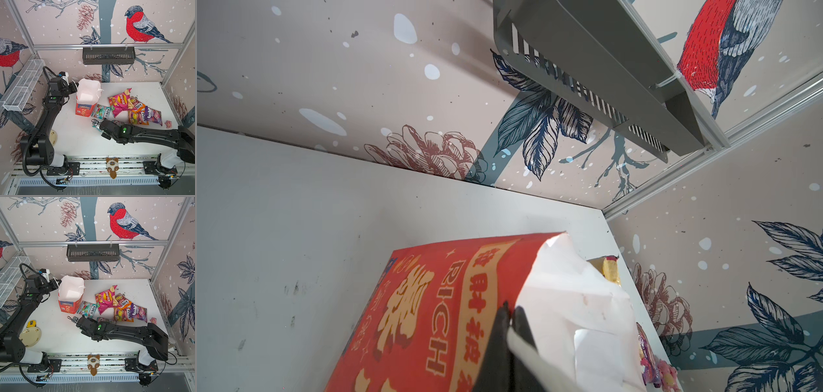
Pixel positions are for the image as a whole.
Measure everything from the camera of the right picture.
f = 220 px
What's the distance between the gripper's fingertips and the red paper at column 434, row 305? About 5.9 centimeters.
